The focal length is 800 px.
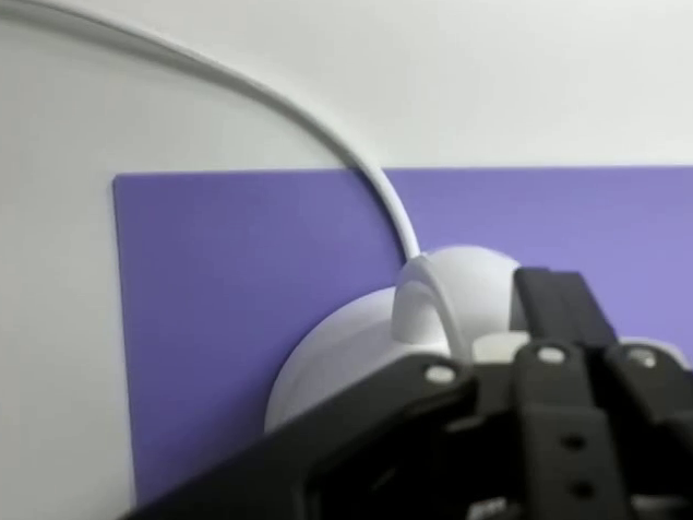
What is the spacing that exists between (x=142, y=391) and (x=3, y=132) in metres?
0.121

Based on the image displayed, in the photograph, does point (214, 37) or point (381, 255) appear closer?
point (214, 37)

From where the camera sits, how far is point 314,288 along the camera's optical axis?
34.7cm

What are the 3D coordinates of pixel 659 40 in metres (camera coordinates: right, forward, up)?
(0.133, 0.328, 0.093)

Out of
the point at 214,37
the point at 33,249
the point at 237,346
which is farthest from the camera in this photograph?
the point at 237,346

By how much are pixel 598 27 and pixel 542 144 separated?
0.174 feet

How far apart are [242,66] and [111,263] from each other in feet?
0.318

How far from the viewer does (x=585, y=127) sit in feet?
1.103

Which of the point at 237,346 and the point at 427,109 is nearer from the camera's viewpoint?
the point at 427,109

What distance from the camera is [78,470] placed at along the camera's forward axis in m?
0.365

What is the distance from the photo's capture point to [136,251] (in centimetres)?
33.4

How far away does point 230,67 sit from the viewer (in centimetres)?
31.0

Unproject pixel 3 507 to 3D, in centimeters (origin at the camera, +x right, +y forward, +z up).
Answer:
(-14.8, 36.6, -10.8)

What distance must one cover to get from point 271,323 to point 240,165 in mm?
71

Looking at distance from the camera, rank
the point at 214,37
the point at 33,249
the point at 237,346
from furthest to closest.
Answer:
1. the point at 237,346
2. the point at 33,249
3. the point at 214,37

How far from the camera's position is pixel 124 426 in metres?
0.360

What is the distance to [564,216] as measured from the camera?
348mm

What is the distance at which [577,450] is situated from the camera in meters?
0.095

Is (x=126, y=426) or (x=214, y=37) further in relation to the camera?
(x=126, y=426)

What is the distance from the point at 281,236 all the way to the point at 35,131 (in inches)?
4.00

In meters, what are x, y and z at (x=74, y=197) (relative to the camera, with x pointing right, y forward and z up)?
(-0.106, 0.323, 0.025)

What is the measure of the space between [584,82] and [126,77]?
18.5 cm

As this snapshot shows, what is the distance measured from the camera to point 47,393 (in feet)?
1.151
